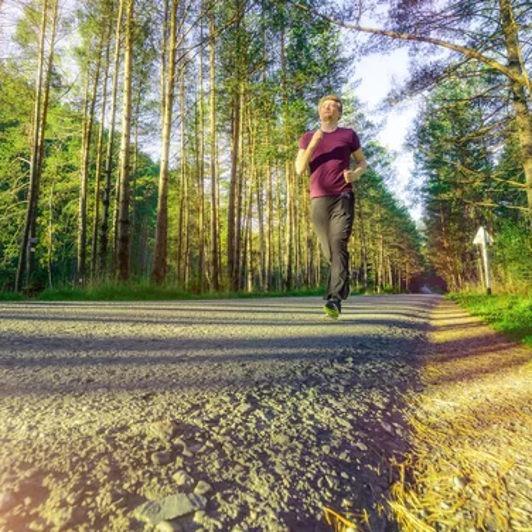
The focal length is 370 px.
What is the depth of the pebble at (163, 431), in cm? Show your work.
Endpoints: (148, 429), (179, 429)
Real size: about 8.9 cm
Size in pixels = 179 - 148 = 31 px
Distance = focal length * real size / size in pixels = 370 * 8.9 / 31 = 106.2 cm
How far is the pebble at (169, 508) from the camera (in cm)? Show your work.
Endpoints: (135, 518), (202, 497)
Real size: about 13.6 cm
Size in pixels = sqrt((202 - 135)^2 + (518 - 497)^2) = 70 px
Distance = focal length * real size / size in pixels = 370 * 13.6 / 70 = 71.9 cm
